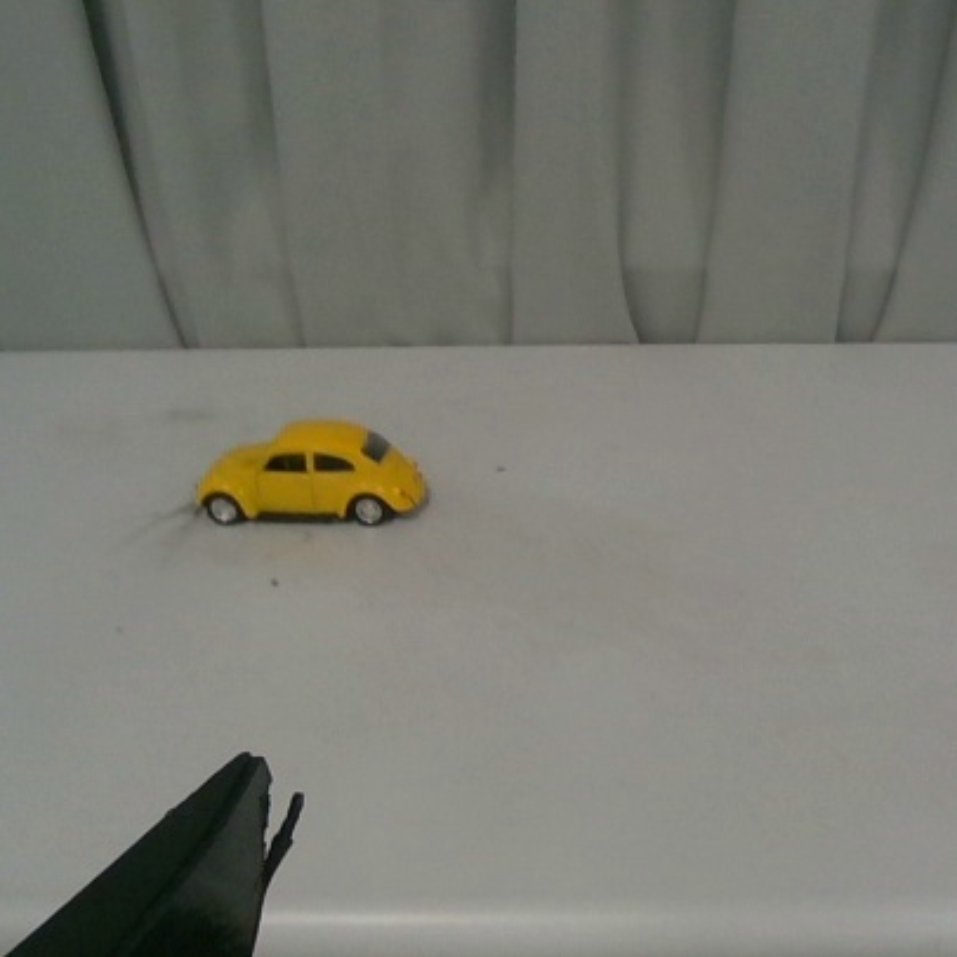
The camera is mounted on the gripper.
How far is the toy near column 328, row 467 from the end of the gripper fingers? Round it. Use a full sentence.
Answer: The toy near column 328, row 467 is located 0.40 metres from the end effector's fingertips.
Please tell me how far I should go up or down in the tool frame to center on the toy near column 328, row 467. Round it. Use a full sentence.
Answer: The up/down offset of the toy near column 328, row 467 from the tool axis, in the end effector's frame, is 0.14 metres down.
